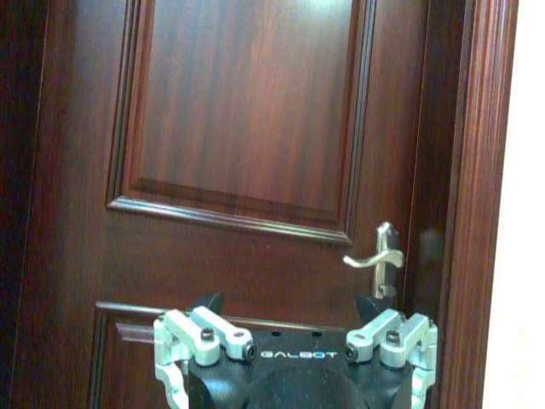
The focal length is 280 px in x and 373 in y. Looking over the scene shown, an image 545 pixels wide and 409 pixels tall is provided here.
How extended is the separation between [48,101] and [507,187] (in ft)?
2.582

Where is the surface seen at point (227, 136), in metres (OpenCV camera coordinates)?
(-0.089, -0.096, 0.503)

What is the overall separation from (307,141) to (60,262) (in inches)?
18.03

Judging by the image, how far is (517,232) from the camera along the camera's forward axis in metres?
0.477

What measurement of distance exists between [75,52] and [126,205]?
0.211 metres

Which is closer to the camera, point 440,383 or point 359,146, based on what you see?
point 440,383

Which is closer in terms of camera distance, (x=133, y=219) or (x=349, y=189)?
(x=133, y=219)

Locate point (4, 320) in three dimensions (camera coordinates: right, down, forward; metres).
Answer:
(-0.421, 0.132, 0.428)

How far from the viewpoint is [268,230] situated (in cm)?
51.0

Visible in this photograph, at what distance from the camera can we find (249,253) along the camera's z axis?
0.505 metres

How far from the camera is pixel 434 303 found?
0.468 meters

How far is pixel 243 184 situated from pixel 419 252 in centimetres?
33.7

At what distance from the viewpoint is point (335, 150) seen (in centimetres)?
53.0

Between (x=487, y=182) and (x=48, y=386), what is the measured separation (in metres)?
0.766

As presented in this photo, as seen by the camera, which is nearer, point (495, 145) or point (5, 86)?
point (5, 86)

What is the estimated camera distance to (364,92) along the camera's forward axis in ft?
1.765

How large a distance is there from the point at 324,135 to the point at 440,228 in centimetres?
23.8

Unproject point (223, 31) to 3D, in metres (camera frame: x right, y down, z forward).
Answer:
(-0.097, -0.240, 0.504)

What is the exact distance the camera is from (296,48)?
0.522 metres

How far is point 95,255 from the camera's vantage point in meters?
0.470

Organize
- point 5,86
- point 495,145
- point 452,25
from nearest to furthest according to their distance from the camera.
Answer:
point 5,86 → point 495,145 → point 452,25

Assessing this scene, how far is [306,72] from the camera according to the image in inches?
20.63

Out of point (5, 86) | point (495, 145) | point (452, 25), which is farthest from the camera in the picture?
point (452, 25)
